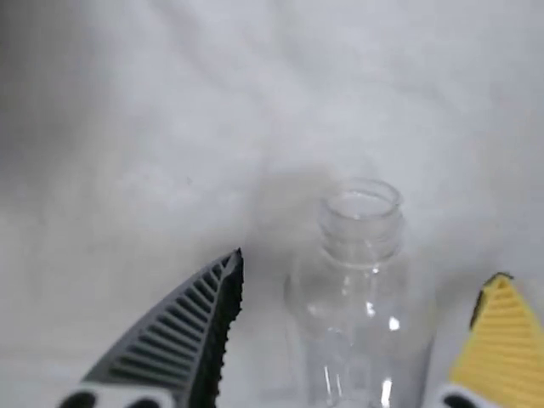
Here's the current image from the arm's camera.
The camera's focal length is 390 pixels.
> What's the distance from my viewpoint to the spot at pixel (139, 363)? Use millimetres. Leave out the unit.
85
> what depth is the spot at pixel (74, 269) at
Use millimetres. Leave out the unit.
131
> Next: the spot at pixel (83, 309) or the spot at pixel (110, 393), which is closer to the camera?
spot at pixel (110, 393)
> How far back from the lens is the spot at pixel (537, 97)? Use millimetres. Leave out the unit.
94
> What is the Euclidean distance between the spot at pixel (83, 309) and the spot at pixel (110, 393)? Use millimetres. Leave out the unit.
79
